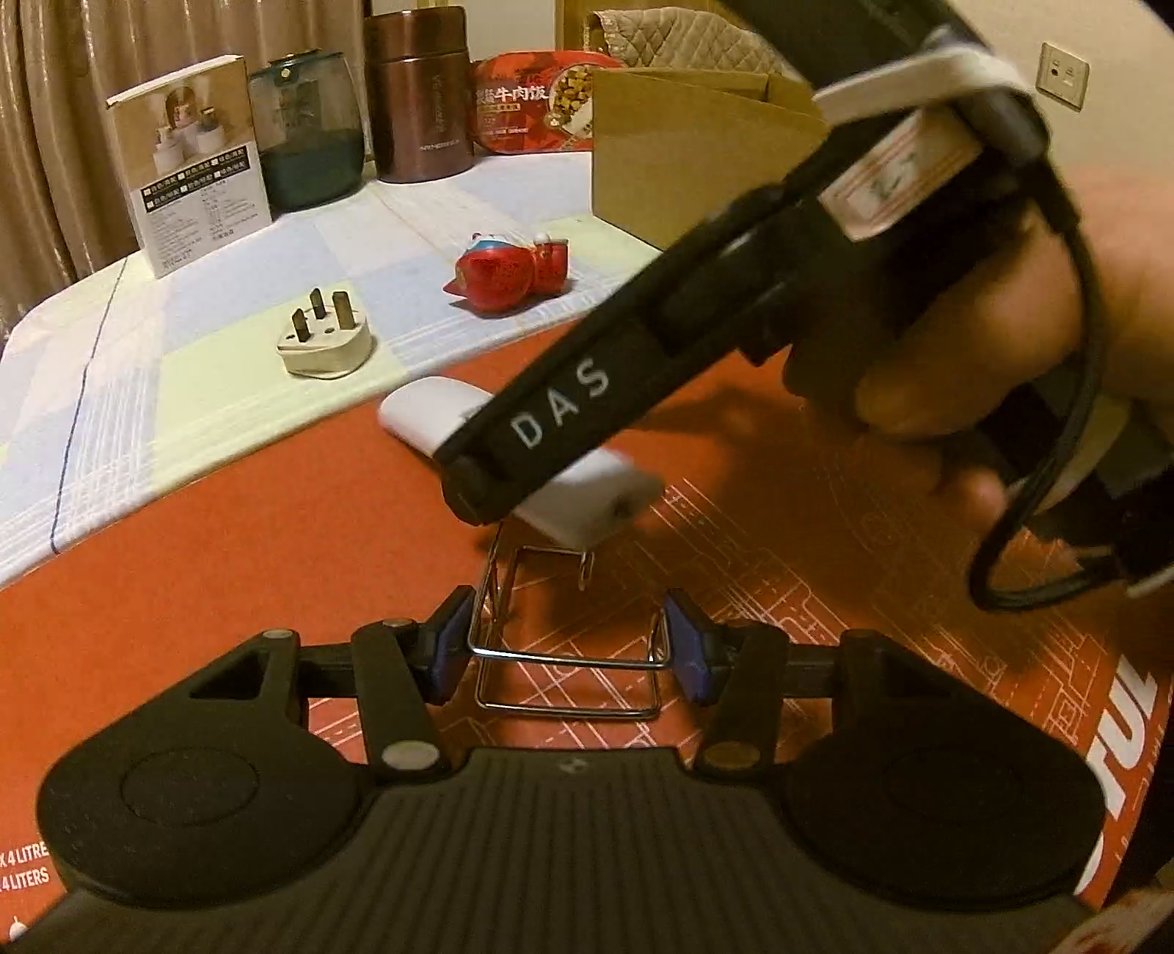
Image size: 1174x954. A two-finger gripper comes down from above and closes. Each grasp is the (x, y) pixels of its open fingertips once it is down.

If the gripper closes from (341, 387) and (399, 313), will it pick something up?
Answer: No

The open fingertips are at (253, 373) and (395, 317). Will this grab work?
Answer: Yes

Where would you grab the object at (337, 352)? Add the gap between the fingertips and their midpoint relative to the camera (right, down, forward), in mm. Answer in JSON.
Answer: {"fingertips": [[263, 365], [385, 321]], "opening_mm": 74, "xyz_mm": [-137, -68, 275]}

